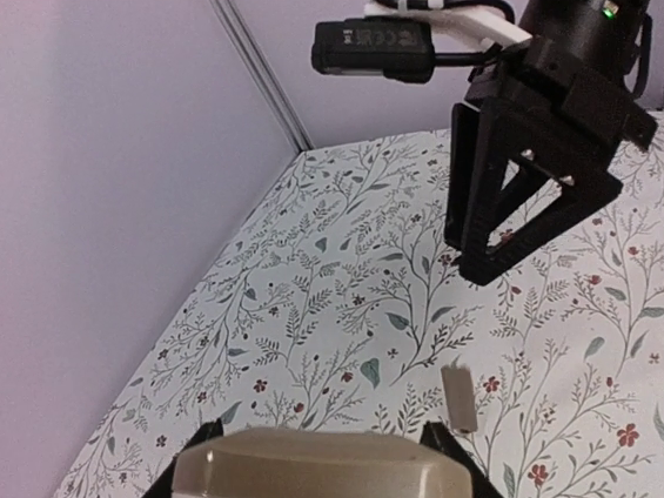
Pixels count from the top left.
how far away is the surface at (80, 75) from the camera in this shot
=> About 458 millimetres.
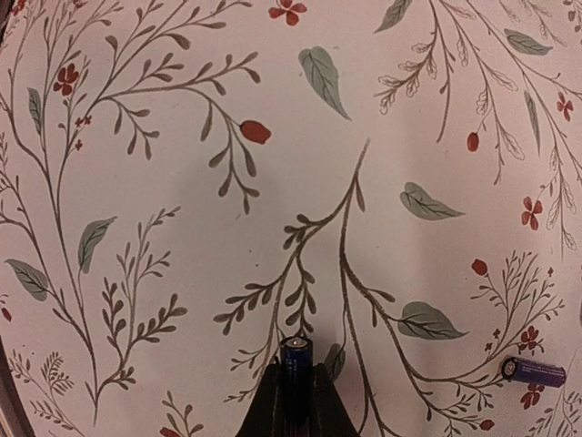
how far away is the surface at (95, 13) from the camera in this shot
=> About 107 millimetres.
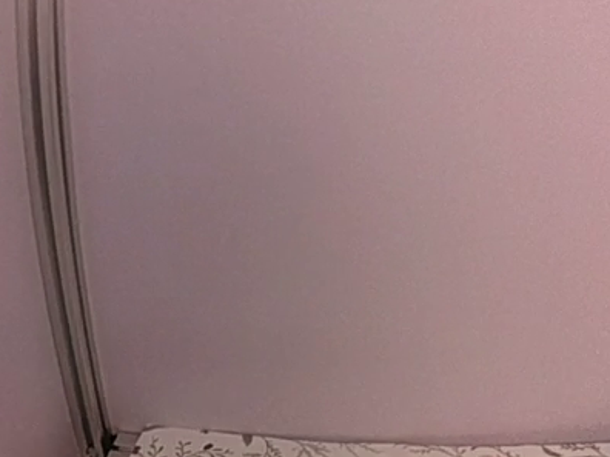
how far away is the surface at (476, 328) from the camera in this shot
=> About 477 millimetres.
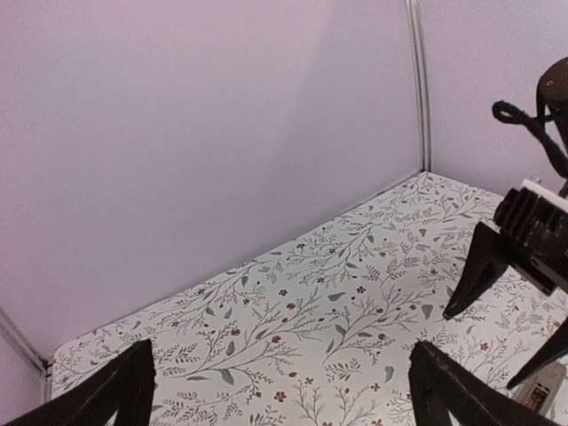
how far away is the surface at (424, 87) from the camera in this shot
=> About 789 millimetres.
